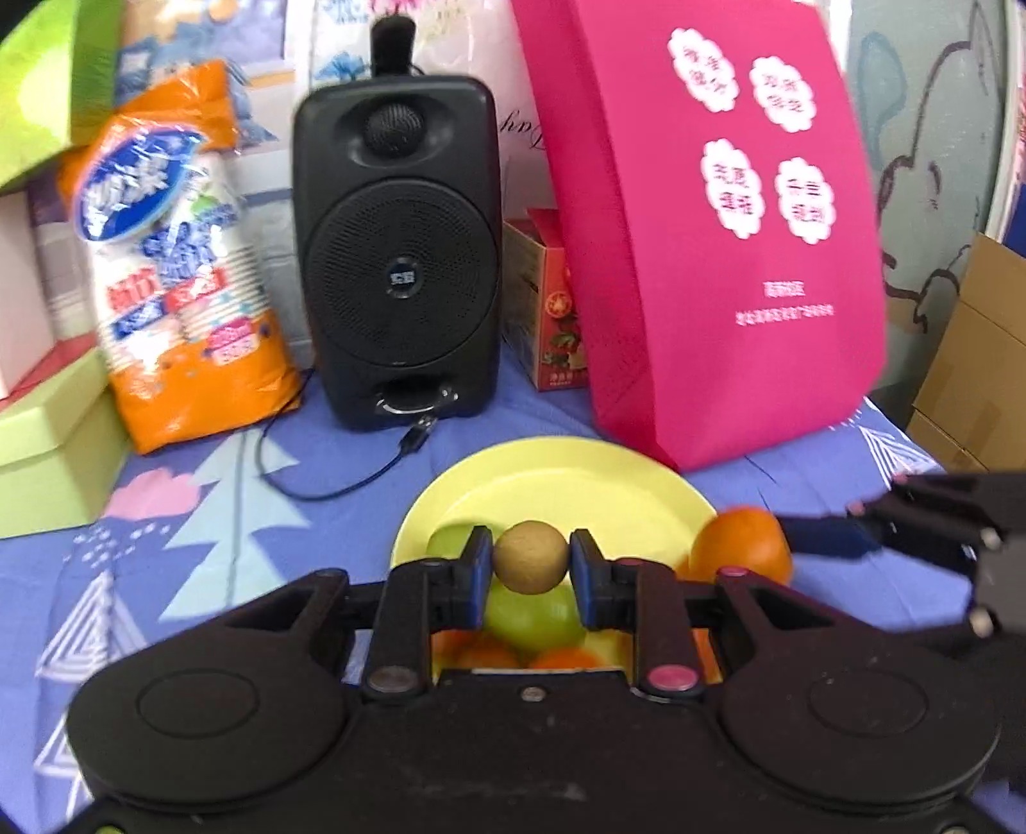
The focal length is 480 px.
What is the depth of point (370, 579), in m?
0.236
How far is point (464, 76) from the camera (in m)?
0.226
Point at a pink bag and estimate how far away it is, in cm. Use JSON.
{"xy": [706, 158], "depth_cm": 26.7}
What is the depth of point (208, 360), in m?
0.276
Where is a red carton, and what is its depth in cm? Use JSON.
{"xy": [539, 317], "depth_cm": 34.0}
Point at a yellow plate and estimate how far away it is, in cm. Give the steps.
Location: (639, 508)
Edges: (415, 501), (708, 502)
Size in pixels = √((708 - 415)² + (502 - 501)²) = 293 px
True size ≈ 17.1 cm
Depth = focal length × true size / size in pixels = 480 × 17.1 / 293 = 28.0 cm
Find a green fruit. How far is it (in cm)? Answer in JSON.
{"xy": [536, 623], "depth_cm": 19.3}
